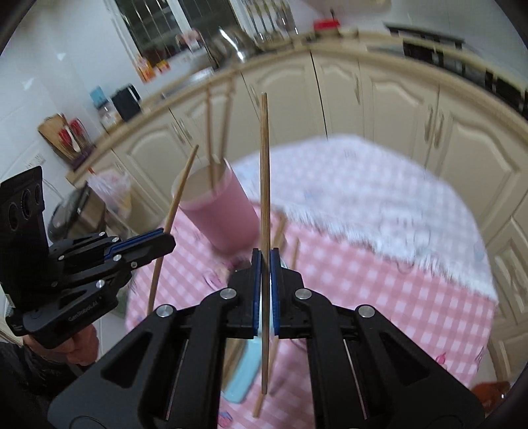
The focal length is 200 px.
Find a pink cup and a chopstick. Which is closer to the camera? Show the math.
Pink cup: at (222, 213), depth ≈ 23.1 cm
Chopstick: at (274, 352), depth ≈ 18.1 cm
Comparison: 18.1 < 23.1
Closer: chopstick
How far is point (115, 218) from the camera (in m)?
0.944
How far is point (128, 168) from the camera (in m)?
1.034
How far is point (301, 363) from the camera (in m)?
0.165
